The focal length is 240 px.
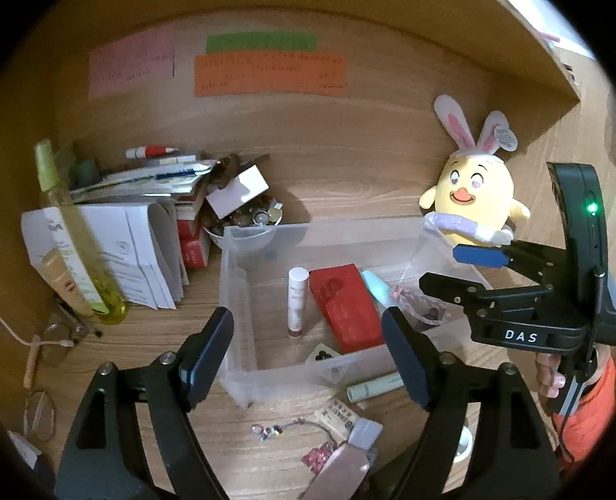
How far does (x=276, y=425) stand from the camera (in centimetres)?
15.4

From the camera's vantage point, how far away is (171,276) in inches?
9.04

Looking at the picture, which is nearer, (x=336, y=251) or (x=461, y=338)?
(x=461, y=338)

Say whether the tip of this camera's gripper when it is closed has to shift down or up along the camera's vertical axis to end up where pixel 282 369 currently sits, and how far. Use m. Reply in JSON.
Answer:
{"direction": "down", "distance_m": 0.038}

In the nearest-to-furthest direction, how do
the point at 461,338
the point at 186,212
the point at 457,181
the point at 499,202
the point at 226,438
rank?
the point at 226,438
the point at 461,338
the point at 186,212
the point at 499,202
the point at 457,181

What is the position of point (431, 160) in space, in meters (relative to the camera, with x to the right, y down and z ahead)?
(0.236, -0.167, 0.386)

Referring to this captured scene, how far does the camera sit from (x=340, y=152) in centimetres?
34.6

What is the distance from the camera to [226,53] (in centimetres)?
21.7

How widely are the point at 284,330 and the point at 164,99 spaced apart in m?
0.336

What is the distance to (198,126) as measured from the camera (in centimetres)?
27.0

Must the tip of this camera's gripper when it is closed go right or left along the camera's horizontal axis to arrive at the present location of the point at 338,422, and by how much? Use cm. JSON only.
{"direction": "right", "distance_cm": 2.5}

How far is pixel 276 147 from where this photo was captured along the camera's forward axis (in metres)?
0.319

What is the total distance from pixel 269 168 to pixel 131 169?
215 millimetres

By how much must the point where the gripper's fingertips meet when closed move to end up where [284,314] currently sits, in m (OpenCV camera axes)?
(-0.026, 0.037, 0.121)

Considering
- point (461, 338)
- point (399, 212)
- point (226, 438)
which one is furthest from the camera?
point (399, 212)

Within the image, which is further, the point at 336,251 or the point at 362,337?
the point at 336,251

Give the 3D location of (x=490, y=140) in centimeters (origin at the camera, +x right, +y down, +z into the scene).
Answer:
(32.8, -19.3, 29.7)

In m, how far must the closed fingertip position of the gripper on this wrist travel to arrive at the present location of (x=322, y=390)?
0.107

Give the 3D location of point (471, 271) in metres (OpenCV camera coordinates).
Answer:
(0.182, 0.026, 0.218)

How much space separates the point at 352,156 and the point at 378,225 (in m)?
0.140

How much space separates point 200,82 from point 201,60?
33mm

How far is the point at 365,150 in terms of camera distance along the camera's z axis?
0.352 meters

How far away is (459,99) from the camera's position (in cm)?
31.0

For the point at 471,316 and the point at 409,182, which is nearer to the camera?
the point at 471,316

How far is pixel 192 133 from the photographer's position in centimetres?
27.3

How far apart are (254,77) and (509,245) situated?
35.9 cm

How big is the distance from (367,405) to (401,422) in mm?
38
